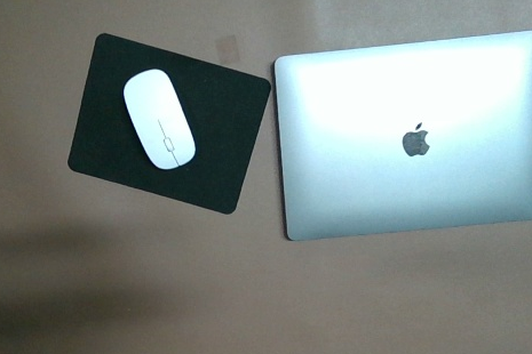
Would shoving the mouse rightward bring it closer to the middle of the picture?
yes
Cutting the print down the middle and keeping only the left piece, would you still have most of the mouse?
yes
Starting from the middle of the photo, should the arm slide left or right to avoid the shut laptop?
left
